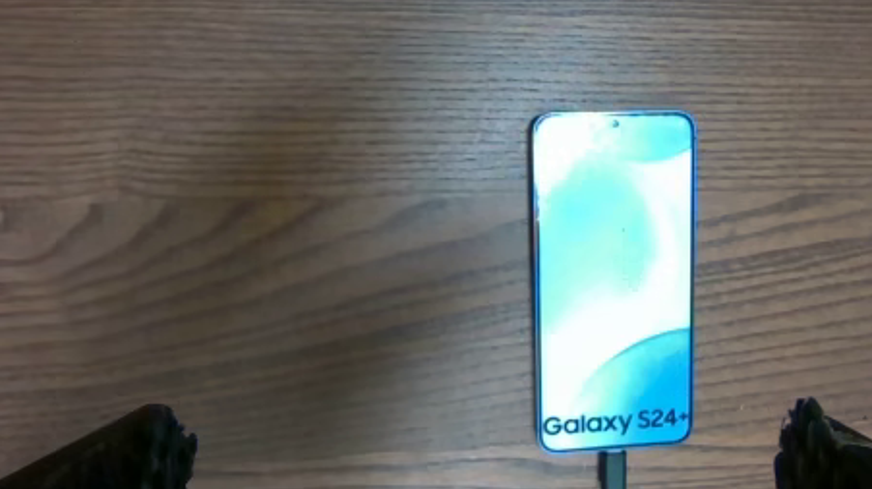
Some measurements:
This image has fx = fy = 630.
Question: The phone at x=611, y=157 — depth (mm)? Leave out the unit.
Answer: 285

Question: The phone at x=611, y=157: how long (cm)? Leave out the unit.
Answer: 15.7

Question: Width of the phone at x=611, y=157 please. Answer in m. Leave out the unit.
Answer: 0.075

